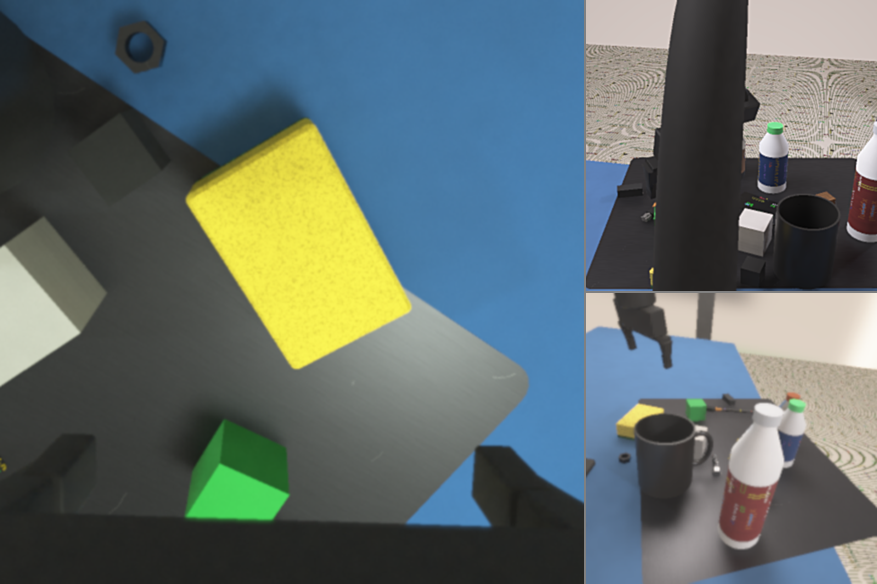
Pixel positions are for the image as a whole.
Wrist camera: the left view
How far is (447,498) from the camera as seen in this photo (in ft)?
1.20

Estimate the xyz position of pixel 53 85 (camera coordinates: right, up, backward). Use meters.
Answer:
(-0.109, 0.094, -0.271)

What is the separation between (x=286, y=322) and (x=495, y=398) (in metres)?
0.14

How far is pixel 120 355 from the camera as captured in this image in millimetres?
321

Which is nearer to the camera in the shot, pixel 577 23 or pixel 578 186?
pixel 577 23

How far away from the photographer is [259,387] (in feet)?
1.09

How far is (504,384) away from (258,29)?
224 millimetres

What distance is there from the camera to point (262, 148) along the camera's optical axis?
0.852ft

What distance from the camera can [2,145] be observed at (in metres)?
0.22

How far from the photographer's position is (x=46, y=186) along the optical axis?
0.941ft

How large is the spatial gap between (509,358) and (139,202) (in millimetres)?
212

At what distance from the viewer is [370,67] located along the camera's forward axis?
0.901ft

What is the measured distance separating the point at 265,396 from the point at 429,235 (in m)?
0.12

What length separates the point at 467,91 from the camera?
0.28 meters

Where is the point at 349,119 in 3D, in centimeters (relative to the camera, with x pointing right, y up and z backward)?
(2.7, 8.0, -28.3)
